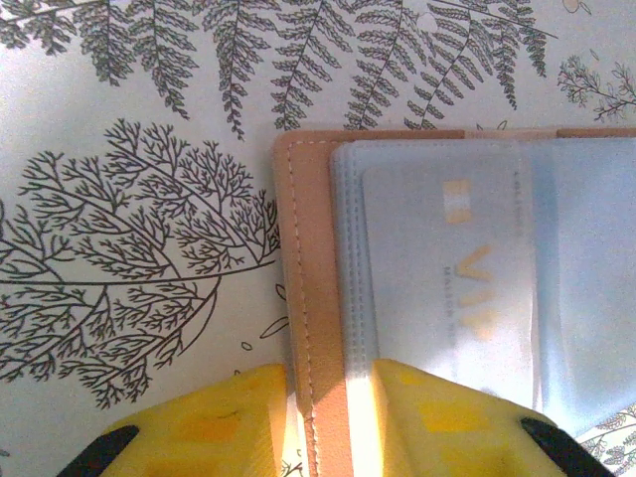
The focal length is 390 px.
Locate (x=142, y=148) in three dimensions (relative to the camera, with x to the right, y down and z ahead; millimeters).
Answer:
(-38, -19, 82)

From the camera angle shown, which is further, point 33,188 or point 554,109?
point 554,109

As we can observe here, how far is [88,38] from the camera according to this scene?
7.8 cm

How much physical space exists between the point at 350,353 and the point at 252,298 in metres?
0.027

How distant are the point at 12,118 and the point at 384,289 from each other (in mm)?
85

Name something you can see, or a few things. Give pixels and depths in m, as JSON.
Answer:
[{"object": "pale credit card", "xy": [447, 278], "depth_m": 0.102}, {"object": "card holder", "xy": [313, 298], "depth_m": 0.093}]

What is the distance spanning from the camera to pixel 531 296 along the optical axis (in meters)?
0.114

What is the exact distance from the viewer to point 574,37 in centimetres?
13.9

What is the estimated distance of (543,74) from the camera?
0.132 m

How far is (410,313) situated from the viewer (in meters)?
0.098

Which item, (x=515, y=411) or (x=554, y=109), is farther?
(x=554, y=109)

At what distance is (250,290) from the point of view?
3.63 inches

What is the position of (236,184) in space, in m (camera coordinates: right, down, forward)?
(-0.020, -0.013, 0.091)

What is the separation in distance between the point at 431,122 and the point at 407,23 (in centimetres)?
2.9

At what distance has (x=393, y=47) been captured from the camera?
0.108 meters

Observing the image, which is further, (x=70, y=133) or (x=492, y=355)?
(x=492, y=355)

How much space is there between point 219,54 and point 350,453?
0.335 ft

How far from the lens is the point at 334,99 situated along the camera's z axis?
0.101 meters
